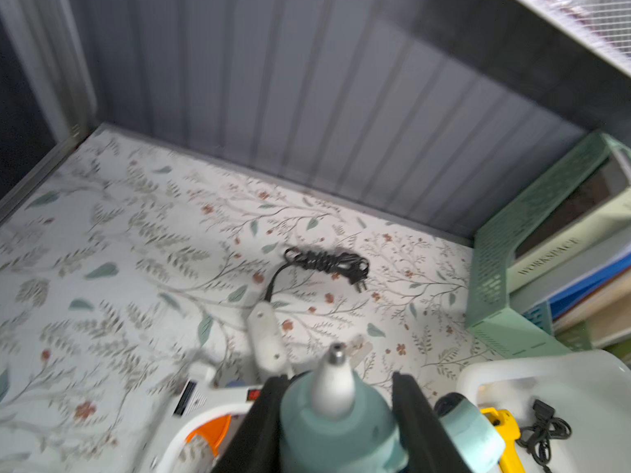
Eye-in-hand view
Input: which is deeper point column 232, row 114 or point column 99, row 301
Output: Point column 232, row 114
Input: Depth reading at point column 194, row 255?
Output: 0.384 m
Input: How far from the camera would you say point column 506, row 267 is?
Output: 0.445 m
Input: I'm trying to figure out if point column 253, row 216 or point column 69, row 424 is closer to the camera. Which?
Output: Point column 69, row 424
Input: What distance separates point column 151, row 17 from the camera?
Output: 0.369 m
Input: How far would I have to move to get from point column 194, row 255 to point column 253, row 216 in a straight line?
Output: 0.106 m
